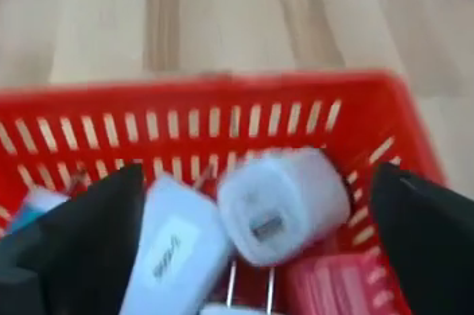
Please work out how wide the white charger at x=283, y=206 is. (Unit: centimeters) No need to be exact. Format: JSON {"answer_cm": 4}
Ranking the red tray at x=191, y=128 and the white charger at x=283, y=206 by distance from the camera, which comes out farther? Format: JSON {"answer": "red tray"}
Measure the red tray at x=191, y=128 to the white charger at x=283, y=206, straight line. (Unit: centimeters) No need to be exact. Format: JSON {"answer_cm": 4}
